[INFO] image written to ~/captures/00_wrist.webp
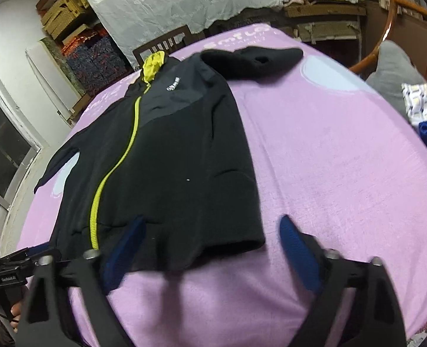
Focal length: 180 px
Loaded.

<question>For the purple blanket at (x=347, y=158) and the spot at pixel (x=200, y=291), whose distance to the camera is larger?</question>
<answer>the purple blanket at (x=347, y=158)</answer>
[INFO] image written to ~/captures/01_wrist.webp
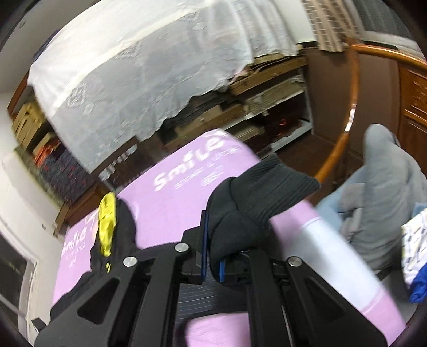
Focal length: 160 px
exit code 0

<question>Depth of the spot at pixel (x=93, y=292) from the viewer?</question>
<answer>4.0 centimeters</answer>
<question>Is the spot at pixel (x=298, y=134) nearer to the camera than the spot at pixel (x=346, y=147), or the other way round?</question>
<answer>the spot at pixel (x=346, y=147)</answer>
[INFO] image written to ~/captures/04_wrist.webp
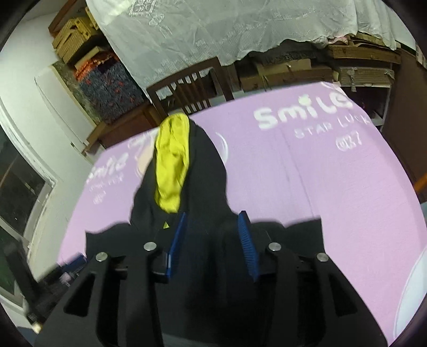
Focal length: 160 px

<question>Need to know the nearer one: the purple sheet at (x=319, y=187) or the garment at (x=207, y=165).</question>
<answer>the purple sheet</answer>
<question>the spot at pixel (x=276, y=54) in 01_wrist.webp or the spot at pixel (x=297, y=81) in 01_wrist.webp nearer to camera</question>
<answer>the spot at pixel (x=276, y=54) in 01_wrist.webp</answer>
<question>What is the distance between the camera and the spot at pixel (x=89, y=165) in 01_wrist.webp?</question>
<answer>91.9 centimeters</answer>
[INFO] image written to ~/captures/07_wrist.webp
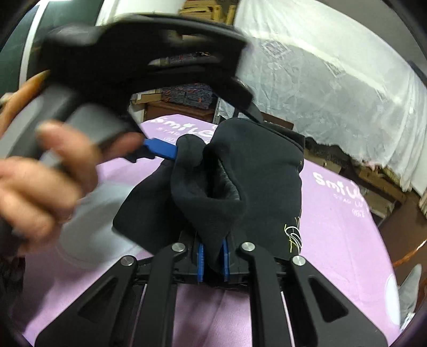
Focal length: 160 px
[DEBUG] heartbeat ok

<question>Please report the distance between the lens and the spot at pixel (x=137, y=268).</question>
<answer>6.6 centimeters</answer>
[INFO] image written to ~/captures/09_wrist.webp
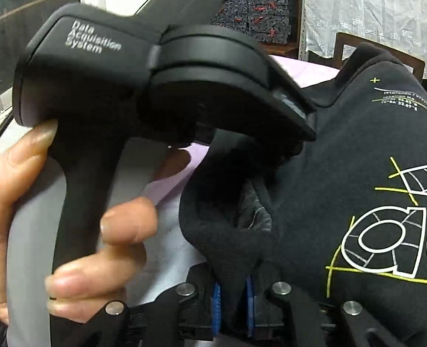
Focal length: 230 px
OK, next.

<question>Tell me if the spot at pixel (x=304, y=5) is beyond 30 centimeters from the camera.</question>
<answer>yes</answer>
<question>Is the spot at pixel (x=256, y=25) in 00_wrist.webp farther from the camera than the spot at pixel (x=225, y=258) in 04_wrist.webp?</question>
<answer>yes</answer>
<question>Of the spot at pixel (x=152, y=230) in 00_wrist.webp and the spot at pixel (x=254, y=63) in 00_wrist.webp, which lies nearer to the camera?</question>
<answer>the spot at pixel (x=152, y=230) in 00_wrist.webp</answer>
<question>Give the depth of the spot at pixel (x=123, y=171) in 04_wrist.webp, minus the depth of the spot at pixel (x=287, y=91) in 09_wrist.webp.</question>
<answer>32.2 centimeters</answer>
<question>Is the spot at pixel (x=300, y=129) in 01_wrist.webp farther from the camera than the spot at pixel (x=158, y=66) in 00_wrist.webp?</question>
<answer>yes</answer>
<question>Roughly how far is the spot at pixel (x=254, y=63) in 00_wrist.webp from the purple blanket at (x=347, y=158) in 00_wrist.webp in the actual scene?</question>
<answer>19.2 centimeters</answer>
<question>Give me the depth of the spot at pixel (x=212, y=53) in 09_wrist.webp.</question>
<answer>6.1 centimeters</answer>
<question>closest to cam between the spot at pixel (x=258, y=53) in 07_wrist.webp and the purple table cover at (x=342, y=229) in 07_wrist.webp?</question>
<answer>the purple table cover at (x=342, y=229) in 07_wrist.webp</answer>
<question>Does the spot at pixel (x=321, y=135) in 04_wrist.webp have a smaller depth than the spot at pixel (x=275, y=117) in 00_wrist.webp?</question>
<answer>no</answer>
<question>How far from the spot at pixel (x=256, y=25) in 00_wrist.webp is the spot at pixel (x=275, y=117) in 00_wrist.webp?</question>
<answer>54.7 centimeters</answer>
